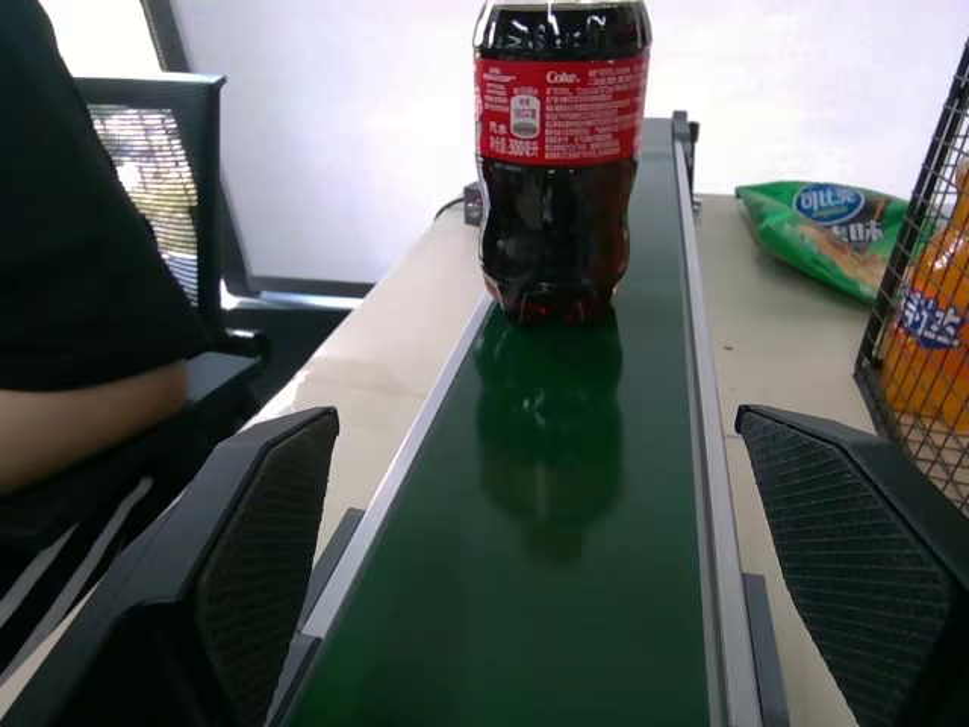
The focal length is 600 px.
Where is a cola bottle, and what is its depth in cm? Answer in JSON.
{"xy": [560, 67], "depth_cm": 19.2}
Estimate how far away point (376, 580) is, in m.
0.132
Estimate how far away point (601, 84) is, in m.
0.195
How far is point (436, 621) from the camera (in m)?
0.123
